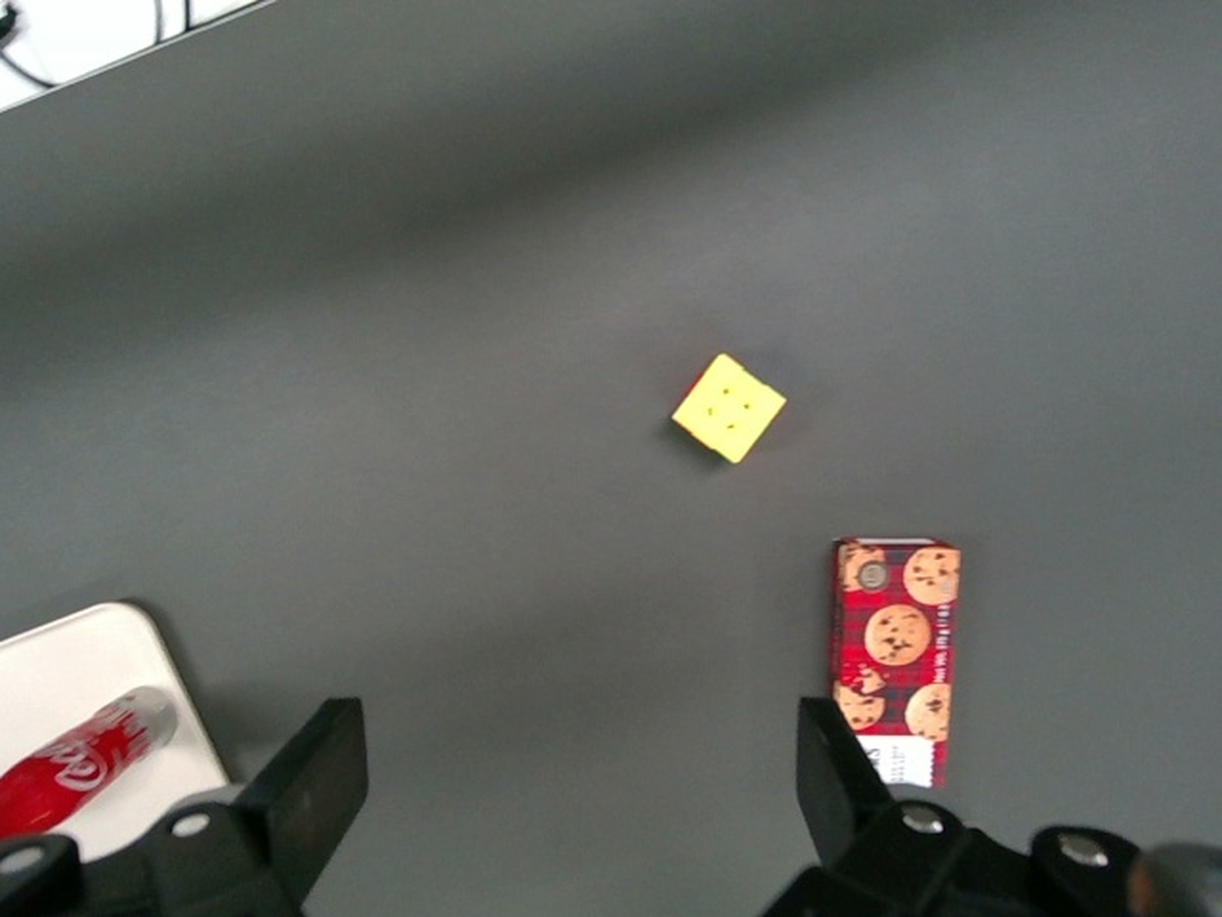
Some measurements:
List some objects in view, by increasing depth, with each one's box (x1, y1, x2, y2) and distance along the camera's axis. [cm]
red soda bottle: [0, 688, 178, 841]; 49.2 cm
yellow sponge: [672, 353, 787, 464]; 51.3 cm
red cookie box: [831, 539, 960, 787]; 54.5 cm
white tray: [0, 604, 229, 860]; 59.9 cm

